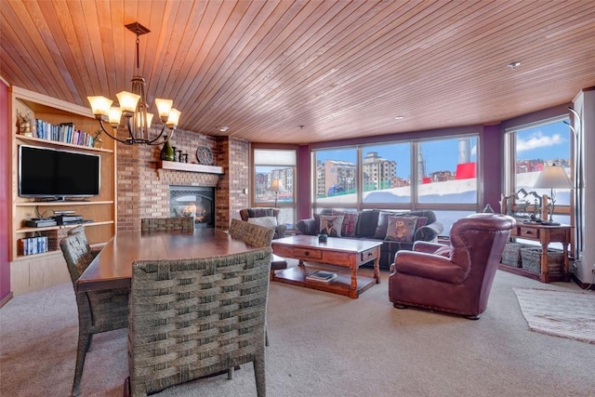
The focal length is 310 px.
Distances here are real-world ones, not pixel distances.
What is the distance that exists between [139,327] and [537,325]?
9.77ft

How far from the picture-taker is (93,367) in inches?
79.0

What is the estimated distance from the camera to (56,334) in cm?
249

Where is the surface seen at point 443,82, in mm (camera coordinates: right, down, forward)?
(1612, -1279, 3428)

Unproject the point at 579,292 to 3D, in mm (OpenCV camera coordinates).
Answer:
(3161, 1052, 3488)

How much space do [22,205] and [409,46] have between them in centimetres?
459

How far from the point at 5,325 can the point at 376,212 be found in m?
4.80

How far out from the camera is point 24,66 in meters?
2.95

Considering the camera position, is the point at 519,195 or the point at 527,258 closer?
the point at 527,258

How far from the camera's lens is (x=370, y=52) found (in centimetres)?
271

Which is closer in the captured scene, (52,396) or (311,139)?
(52,396)

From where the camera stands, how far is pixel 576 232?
3.97 meters

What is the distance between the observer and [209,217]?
653 centimetres

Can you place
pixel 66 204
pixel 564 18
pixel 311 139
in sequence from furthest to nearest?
pixel 311 139 → pixel 66 204 → pixel 564 18

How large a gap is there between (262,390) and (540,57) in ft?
11.4

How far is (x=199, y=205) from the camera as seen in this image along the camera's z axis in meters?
6.33

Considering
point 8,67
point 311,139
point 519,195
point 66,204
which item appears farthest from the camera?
point 311,139

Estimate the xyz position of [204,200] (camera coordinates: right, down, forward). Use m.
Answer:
(-1.93, 0.04, 6.44)

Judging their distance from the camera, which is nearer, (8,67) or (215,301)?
(215,301)

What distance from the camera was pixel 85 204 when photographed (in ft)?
14.5

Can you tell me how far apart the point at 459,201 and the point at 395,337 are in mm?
4178

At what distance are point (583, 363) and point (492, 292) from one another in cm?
150

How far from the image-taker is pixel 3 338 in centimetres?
241
